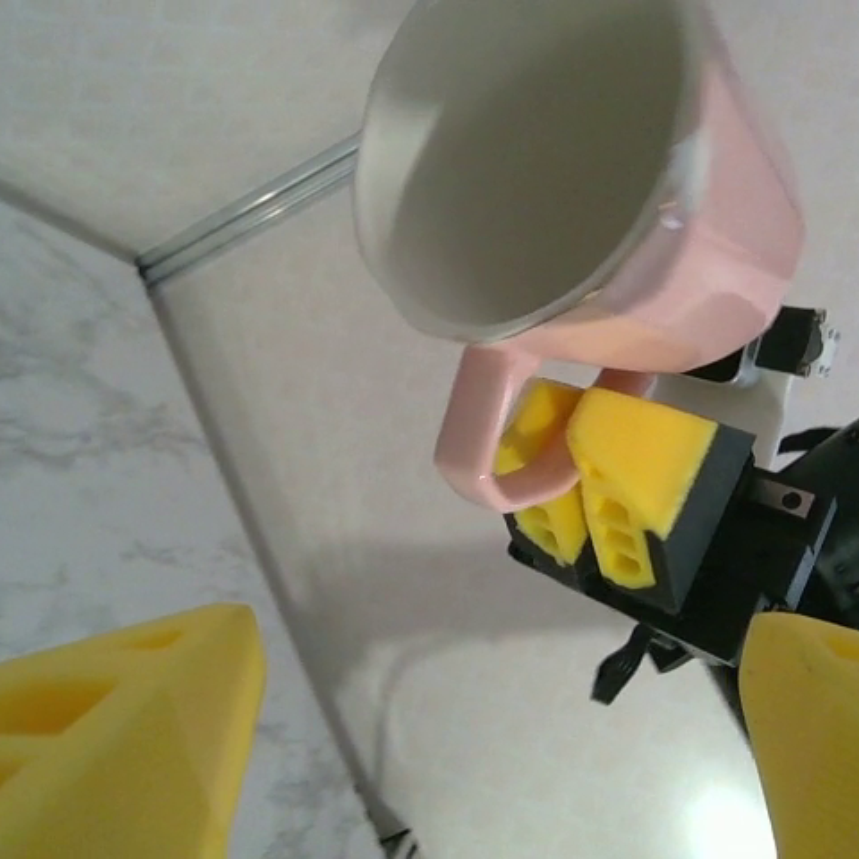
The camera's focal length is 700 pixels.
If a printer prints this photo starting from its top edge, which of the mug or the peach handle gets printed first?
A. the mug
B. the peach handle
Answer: A. the mug
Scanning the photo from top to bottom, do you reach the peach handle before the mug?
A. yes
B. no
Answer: B. no
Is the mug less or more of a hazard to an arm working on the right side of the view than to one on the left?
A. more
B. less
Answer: A. more
